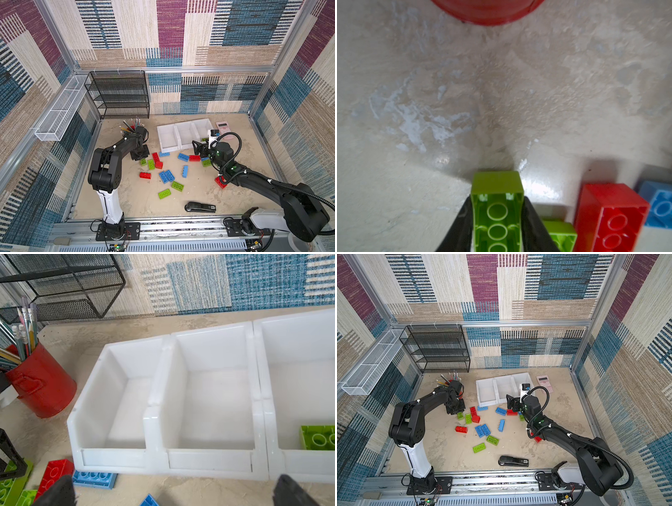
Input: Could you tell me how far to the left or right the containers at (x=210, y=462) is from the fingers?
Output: 3.9 cm to the right.
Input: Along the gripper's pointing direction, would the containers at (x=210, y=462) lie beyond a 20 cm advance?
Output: No.
